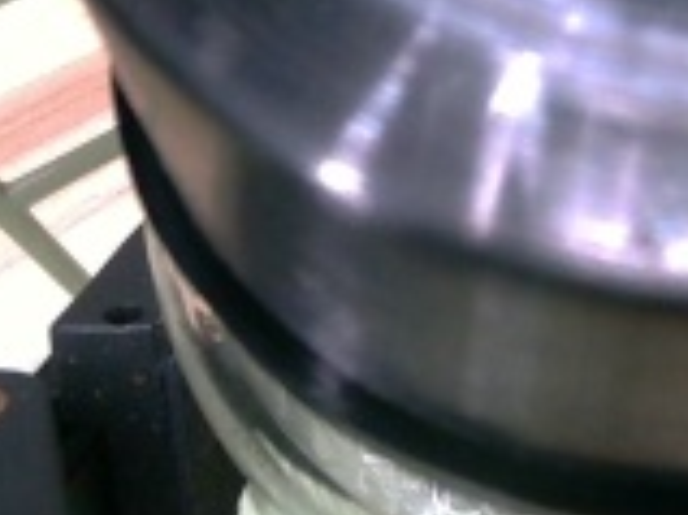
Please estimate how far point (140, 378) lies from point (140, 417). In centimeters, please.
Roughly 0.3 cm.

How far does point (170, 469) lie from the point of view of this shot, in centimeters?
About 7.8 cm from the camera.

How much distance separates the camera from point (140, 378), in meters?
Its depth is about 0.078 m.

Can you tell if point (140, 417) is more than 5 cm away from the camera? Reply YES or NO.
YES

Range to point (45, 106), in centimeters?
I'd say 25.6 cm.

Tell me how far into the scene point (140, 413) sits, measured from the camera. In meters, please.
That's 0.078 m.

